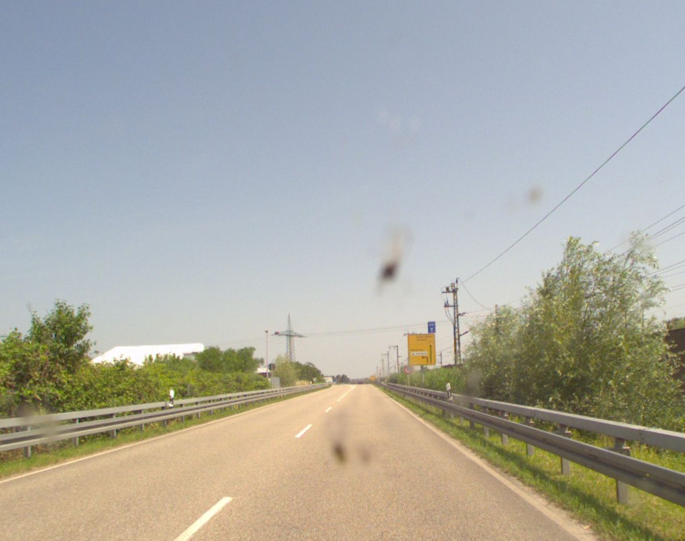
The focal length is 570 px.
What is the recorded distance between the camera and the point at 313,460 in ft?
33.1

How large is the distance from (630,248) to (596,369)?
3.27 m

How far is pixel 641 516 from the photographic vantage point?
5.62 metres

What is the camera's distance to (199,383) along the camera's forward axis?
28.0 m

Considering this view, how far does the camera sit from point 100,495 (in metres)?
7.27

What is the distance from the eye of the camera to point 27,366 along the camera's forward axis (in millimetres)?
13919

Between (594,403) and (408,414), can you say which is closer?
(594,403)

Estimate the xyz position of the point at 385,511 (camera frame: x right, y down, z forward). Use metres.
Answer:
(0.49, 2.68, 6.08)

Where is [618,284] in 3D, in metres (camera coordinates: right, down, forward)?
(7.11, 0.41, 14.77)

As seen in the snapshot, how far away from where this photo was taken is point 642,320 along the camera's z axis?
47.1 ft

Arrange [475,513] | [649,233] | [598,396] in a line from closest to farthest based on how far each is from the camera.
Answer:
1. [475,513]
2. [598,396]
3. [649,233]

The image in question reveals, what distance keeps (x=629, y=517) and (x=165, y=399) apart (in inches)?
790

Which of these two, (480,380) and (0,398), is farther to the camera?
(480,380)

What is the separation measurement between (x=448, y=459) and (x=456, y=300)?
164 feet

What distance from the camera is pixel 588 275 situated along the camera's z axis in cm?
1584

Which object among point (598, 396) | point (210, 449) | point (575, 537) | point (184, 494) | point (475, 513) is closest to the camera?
point (575, 537)

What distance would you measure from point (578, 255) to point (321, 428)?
8784 millimetres

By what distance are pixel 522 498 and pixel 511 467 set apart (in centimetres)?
191

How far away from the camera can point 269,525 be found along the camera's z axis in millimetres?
5640

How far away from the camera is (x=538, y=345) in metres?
16.4

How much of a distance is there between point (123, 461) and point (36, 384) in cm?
473

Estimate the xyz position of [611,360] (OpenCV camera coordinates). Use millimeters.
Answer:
(6917, 2293, 14375)

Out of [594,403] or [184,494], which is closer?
[184,494]
